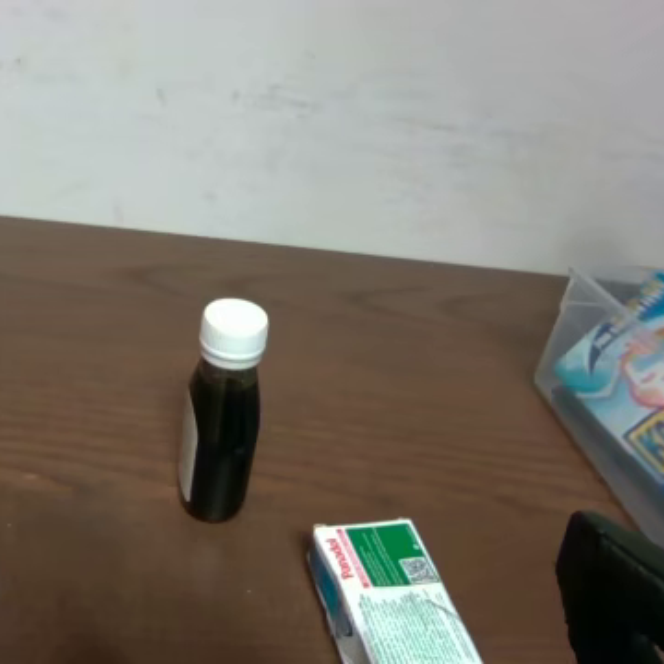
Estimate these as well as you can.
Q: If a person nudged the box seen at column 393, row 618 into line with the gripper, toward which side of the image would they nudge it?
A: left
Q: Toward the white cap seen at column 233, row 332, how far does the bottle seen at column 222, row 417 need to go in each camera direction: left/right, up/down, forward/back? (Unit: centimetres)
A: right by 0.6 cm, up by 3.9 cm, back by 1.8 cm
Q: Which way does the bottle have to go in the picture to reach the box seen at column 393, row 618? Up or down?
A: down
